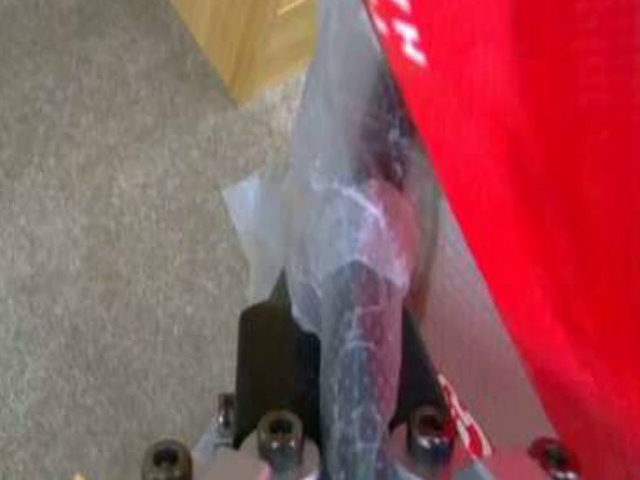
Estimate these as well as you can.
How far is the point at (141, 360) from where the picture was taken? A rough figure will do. Approx. 0.45 m
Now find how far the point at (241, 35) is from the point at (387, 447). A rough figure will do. Approx. 0.48 m
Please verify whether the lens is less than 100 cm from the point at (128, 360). Yep
